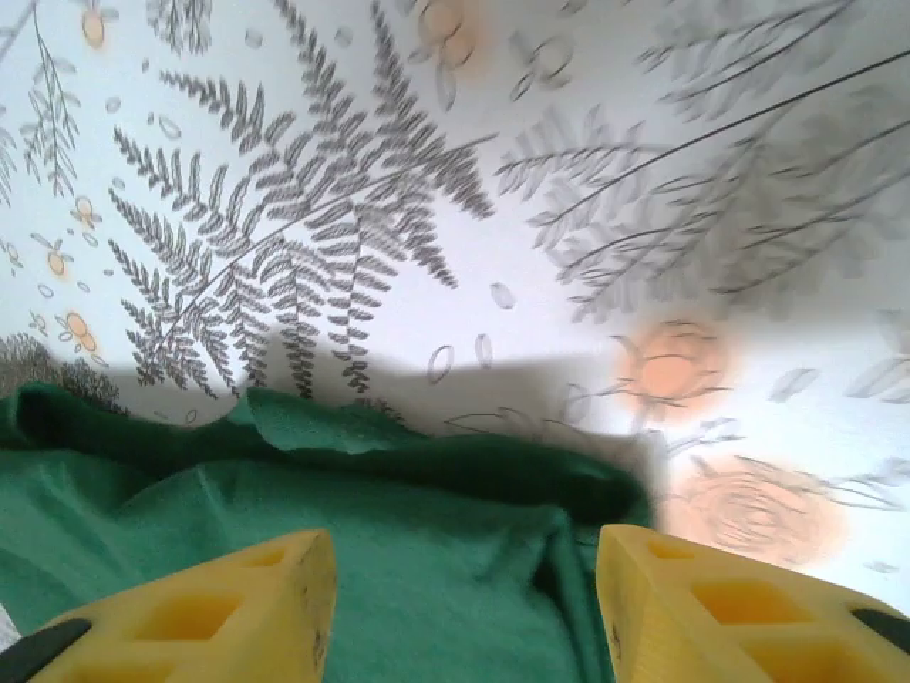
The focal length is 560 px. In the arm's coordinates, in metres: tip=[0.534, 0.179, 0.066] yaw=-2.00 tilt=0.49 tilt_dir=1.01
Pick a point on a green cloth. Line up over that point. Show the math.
Green cloth: at (465, 534)
Going straight down, the gripper lands at: (555, 424)
Offset right in the image ≈ -0.013 m
Offset up in the image ≈ -0.021 m
Image right, in the arm's axes = (cos(yaw), sin(yaw)) = (cos(-2.00), sin(-2.00)) = (-0.416, -0.909)
Image up, in the arm's axes = (-sin(yaw), cos(yaw)) = (0.909, -0.416)
Move = offset right * image right + offset up * image up = -0.013 * (-0.416, -0.909) + (-0.021) * (0.909, -0.416) = (-0.014, 0.021) m
New position = tip + move = (0.534, 0.179) + (-0.014, 0.021) = (0.520, 0.200) m
Distance to move = sqrt((-0.014)^2 + 0.021^2) = 0.025 m
Already lined up (within 0.02 m)? 0.025 >= 0.02, so no
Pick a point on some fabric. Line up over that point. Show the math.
Fabric: at (576, 224)
Going straight down, the gripper lands at: (555, 424)
Offset right in the image ≈ 0.003 m
Offset up in the image ≈ 0.048 m
Image right, in the arm's axes = (cos(yaw), sin(yaw)) = (cos(-2.00), sin(-2.00)) = (-0.416, -0.909)
Image up, in the arm's axes = (-sin(yaw), cos(yaw)) = (0.909, -0.416)
Move = offset right * image right + offset up * image up = 0.003 * (-0.416, -0.909) + 0.048 * (0.909, -0.416) = (0.042, -0.023) m
New position = tip + move = (0.534, 0.179) + (0.042, -0.023) = (0.576, 0.156) m
Distance to move = sqrt(0.042^2 + (-0.023)^2) = 0.048 m
Already lined up (within 0.02 m)? 0.048 >= 0.02, so no
